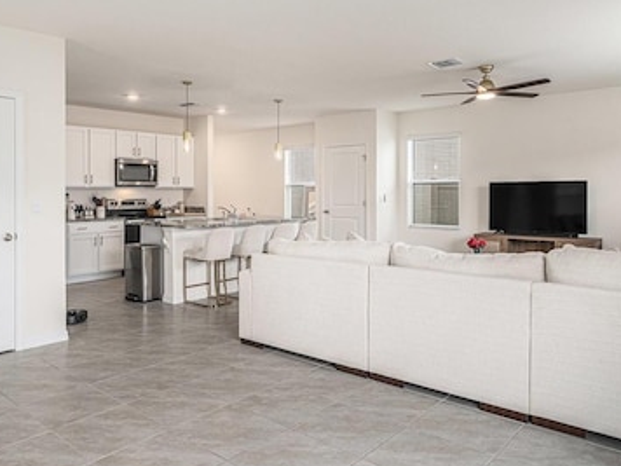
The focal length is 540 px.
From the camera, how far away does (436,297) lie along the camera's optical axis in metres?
3.47

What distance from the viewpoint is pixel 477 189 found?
329 inches

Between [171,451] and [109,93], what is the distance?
210 inches

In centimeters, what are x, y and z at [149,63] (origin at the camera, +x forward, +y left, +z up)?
(520, 163, 171)

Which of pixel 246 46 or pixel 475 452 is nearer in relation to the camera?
pixel 475 452

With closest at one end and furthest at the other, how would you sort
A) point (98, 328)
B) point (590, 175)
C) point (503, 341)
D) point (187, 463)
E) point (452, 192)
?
1. point (187, 463)
2. point (503, 341)
3. point (98, 328)
4. point (590, 175)
5. point (452, 192)

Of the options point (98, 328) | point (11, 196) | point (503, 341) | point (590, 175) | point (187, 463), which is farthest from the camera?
point (590, 175)

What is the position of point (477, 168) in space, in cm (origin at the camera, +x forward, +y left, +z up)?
(832, -244, 98)

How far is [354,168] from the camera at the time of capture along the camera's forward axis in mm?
8863

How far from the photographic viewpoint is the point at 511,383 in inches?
128

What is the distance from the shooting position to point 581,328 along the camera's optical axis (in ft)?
9.91

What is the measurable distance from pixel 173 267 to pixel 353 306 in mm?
2922

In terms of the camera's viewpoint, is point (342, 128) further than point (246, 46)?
Yes

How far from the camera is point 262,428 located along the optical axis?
301cm

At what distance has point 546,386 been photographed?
10.3ft

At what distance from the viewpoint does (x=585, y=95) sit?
730 centimetres

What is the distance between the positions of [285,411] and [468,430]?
3.30ft

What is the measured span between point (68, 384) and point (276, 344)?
5.15 ft

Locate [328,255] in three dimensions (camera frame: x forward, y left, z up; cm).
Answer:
(412, -12, -16)

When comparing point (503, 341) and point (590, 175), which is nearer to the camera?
point (503, 341)

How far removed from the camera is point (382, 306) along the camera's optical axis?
12.1 feet

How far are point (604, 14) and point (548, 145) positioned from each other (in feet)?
12.1

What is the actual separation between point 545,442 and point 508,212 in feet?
17.4
